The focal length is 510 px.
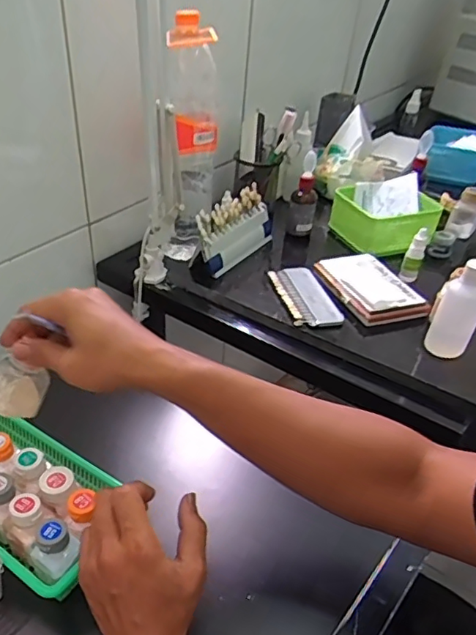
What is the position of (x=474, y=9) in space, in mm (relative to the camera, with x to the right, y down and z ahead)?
(586, -747, 1624)

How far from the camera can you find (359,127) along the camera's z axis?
44.22 inches

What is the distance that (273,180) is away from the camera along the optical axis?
41.99 inches

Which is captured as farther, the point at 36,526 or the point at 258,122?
the point at 258,122

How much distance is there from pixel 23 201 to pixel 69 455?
747 mm

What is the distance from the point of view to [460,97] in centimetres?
163.0

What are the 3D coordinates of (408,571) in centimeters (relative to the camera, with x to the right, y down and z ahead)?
(17.1, 25.4, 49.2)

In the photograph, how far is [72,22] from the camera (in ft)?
2.366

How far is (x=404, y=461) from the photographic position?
0.417m

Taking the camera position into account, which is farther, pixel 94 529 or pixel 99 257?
pixel 99 257

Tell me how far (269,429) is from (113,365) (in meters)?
0.140

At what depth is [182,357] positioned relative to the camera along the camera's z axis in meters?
0.435

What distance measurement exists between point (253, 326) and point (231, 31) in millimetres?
871

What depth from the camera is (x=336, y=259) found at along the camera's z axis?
2.749 ft

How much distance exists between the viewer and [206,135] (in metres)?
0.831

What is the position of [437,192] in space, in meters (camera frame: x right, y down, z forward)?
(0.392, -0.228, 1.180)

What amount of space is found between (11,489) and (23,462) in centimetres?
3.2

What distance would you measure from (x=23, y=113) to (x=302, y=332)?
68.5 centimetres

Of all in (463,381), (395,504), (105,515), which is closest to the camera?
(105,515)

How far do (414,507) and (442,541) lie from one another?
0.116 ft

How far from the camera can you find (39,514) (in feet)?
1.420

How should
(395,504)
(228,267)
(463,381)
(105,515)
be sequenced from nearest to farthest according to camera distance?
(105,515) < (395,504) < (463,381) < (228,267)

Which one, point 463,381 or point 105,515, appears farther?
point 463,381
